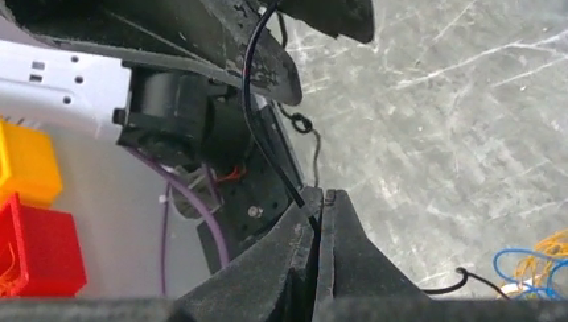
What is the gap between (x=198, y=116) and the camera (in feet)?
1.61

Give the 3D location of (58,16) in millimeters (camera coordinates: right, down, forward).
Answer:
(-56, -36, 147)

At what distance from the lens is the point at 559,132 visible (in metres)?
0.40

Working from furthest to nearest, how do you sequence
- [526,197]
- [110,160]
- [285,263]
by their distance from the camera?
[110,160], [526,197], [285,263]

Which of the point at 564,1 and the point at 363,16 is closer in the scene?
the point at 363,16

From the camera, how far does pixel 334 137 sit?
1.726ft

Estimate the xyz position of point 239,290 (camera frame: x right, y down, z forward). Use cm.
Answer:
(-0.6, 1.8, 8.2)

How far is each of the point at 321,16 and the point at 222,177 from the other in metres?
0.45

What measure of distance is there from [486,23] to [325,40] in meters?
0.17

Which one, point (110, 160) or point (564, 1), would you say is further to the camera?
point (110, 160)

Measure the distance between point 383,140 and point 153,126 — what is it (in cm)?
19.1

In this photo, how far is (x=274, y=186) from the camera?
544mm

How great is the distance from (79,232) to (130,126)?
1.033 feet

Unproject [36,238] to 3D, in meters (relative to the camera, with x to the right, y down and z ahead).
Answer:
(-0.275, 0.085, 0.679)

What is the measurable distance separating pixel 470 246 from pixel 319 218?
0.34 meters

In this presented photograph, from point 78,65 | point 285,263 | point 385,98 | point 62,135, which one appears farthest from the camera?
point 62,135

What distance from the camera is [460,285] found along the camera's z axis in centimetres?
42.0

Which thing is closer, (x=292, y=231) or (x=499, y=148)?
(x=292, y=231)

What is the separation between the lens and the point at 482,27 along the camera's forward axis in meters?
0.46

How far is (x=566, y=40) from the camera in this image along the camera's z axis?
410mm

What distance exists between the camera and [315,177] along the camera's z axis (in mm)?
529

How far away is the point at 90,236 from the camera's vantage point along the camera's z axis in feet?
2.34

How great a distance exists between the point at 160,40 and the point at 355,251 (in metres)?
0.07
